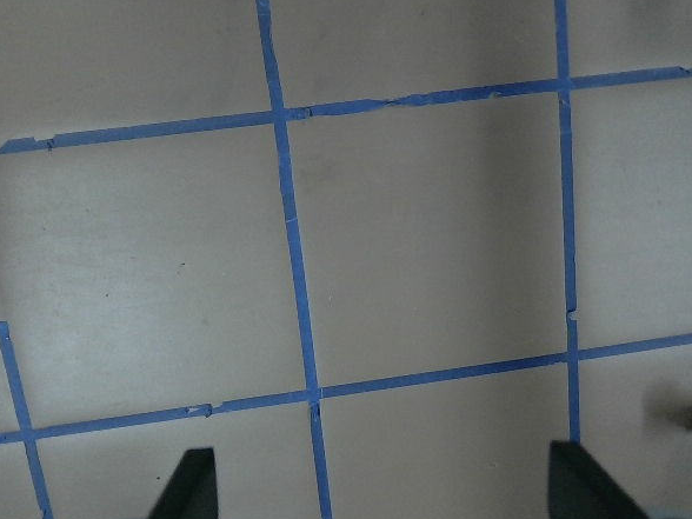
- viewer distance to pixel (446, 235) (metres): 0.473
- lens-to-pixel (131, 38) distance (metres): 0.419
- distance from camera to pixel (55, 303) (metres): 0.449
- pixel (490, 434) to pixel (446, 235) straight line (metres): 0.193
